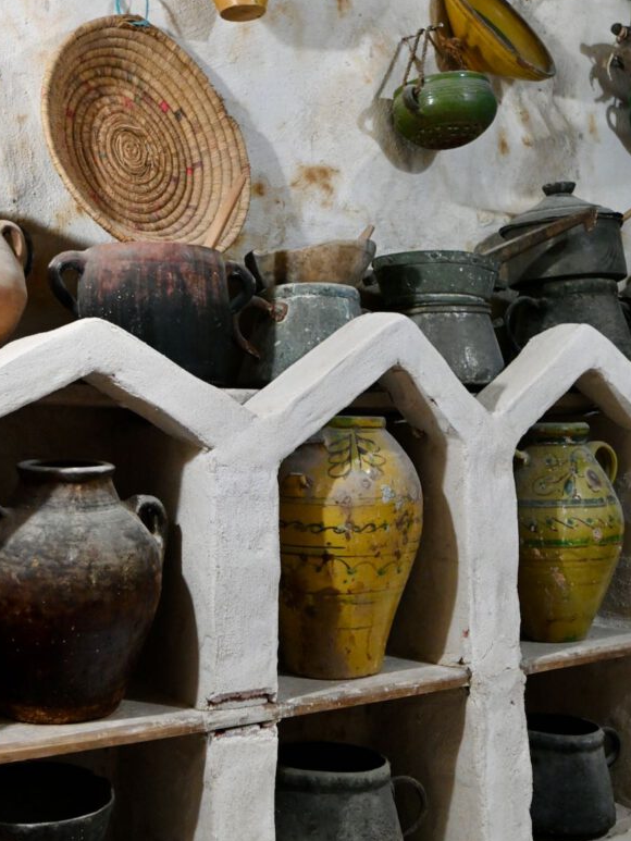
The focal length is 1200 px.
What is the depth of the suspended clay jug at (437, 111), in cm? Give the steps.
Edge pixels: (389, 109), (498, 109)
Physical size ≈ 22.3 cm
Size in the image = 498 − 389 = 109 px
Depth = focal length × physical size / size in the image = 1200 × 22.3 / 109 = 245.5 cm
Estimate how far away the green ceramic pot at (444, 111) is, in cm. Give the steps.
Edge pixels: (389, 111), (497, 111)
Physical size ≈ 22.2 cm
Size in the image = 497 − 389 = 108 px
Depth = focal length × physical size / size in the image = 1200 × 22.2 / 108 = 246.7 cm
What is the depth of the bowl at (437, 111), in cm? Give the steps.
Edge pixels: (389, 110), (497, 110)
Physical size ≈ 22.2 cm
Size in the image = 497 − 389 = 108 px
Depth = focal length × physical size / size in the image = 1200 × 22.2 / 108 = 246.7 cm
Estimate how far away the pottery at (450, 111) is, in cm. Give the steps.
Edge pixels: (389, 111), (497, 111)
Physical size ≈ 22.2 cm
Size in the image = 497 − 389 = 108 px
Depth = focal length × physical size / size in the image = 1200 × 22.2 / 108 = 246.7 cm
